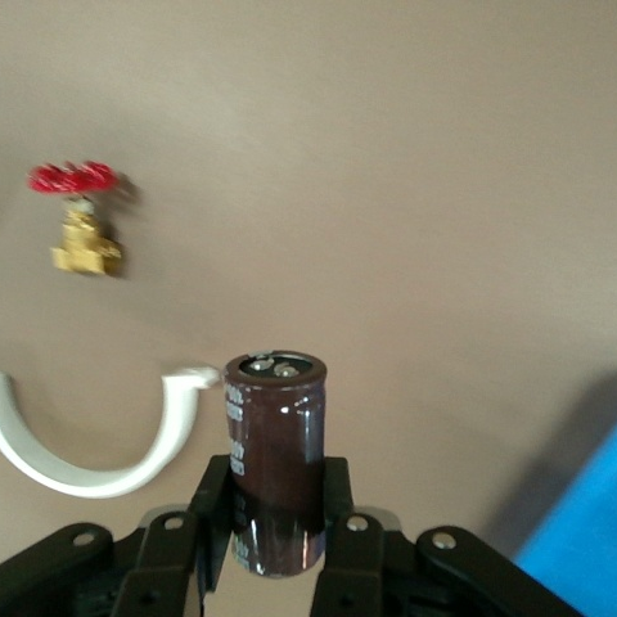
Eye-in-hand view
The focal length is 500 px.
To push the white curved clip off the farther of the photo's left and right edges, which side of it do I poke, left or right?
left

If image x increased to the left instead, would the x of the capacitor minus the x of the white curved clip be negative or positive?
negative

